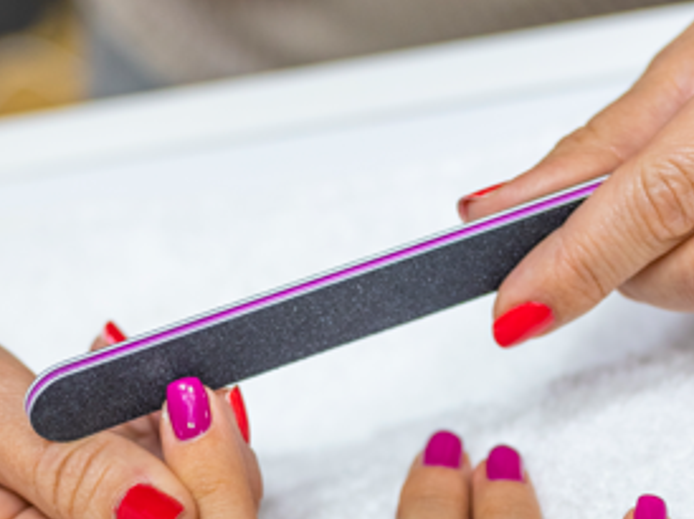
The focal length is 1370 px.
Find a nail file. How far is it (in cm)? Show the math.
Pixel: (295, 320)
Opposite edges: (31, 416), (599, 183)
Apparent size = √((599 - 31)² + (416 - 183)²) = 614 px
Physical size ≈ 13.0 cm
Distance from the camera = focal length × physical size / apparent size = 1370 × 13.0 / 614 = 29.0 cm
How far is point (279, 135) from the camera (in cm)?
45.0
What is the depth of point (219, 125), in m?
0.448
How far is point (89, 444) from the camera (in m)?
0.294
